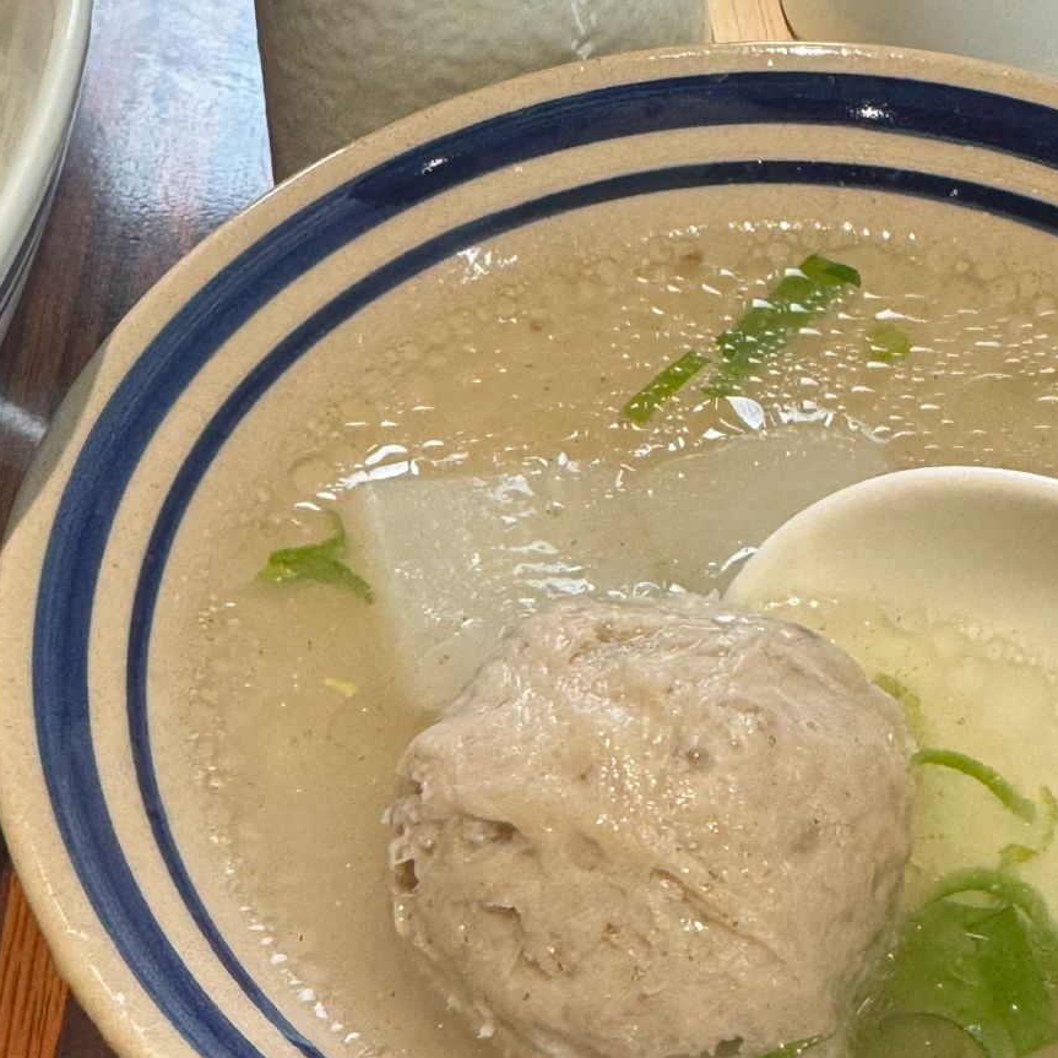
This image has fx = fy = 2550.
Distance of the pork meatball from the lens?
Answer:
24.3 cm
